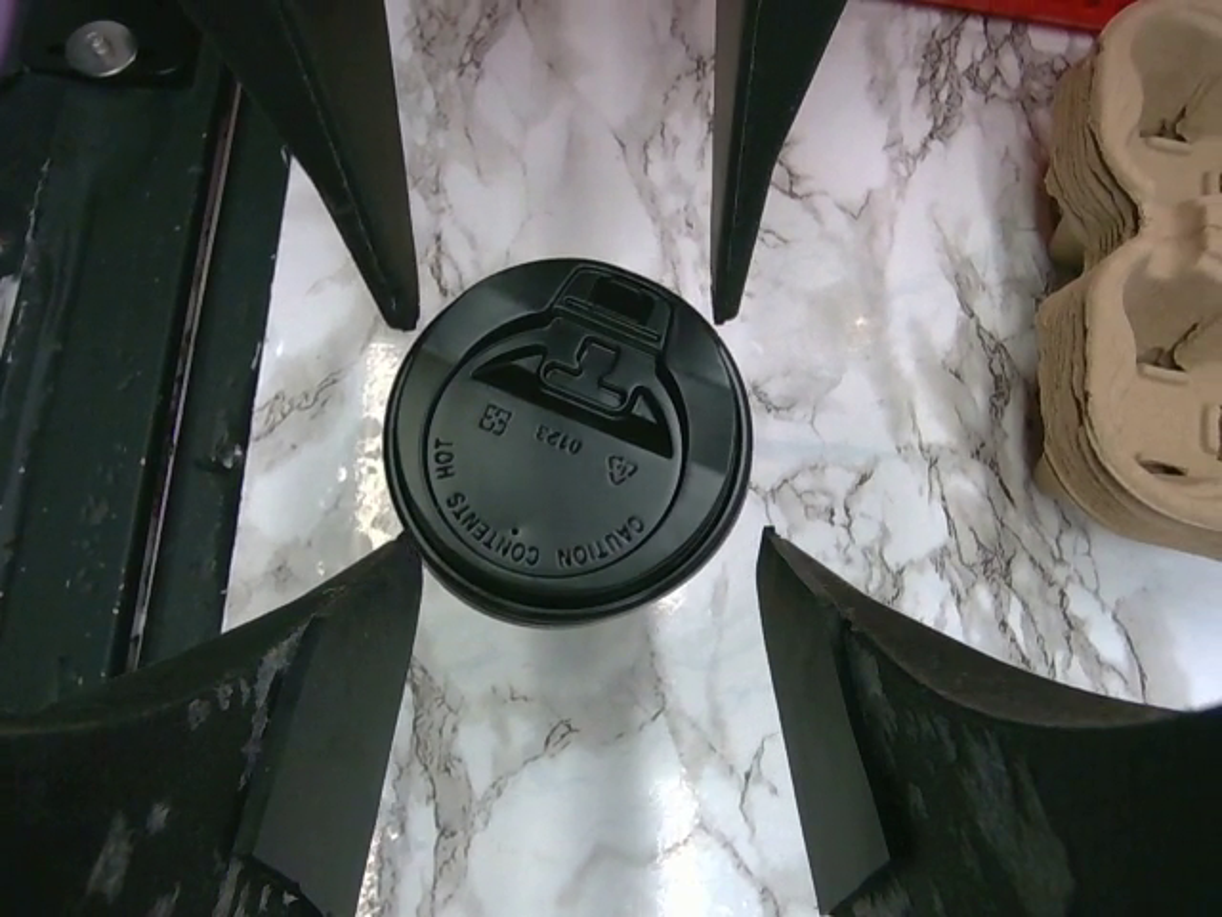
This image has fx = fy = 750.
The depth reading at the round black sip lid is 17.2 cm.
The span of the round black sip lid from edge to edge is 8.3 cm.
